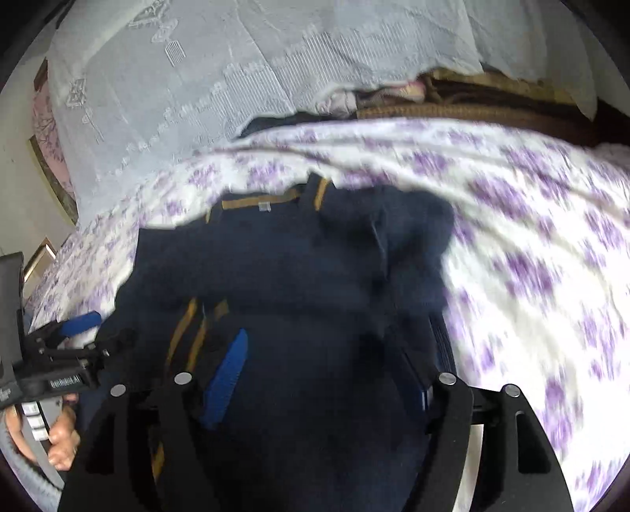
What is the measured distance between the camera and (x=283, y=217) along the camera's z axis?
0.757 ft

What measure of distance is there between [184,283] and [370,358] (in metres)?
0.17

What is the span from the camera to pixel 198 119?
510 millimetres

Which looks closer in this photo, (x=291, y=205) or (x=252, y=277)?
(x=252, y=277)

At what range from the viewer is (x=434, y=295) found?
0.13 metres

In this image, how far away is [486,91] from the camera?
322mm

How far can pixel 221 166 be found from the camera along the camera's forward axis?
40.1 cm

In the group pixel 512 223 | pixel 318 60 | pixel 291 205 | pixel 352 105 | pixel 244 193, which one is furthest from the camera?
pixel 352 105

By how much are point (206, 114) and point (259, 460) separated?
70.5cm

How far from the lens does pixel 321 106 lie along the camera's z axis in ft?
1.52

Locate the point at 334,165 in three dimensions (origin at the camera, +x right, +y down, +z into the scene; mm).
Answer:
(21, -128, 284)

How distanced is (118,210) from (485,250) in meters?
0.81

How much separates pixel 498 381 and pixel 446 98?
0.54 m

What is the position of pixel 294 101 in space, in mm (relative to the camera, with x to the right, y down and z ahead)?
(-55, -392, 470)

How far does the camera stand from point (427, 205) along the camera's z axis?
18.5 centimetres

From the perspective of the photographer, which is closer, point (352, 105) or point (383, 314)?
point (383, 314)

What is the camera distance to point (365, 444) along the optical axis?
8.9 centimetres
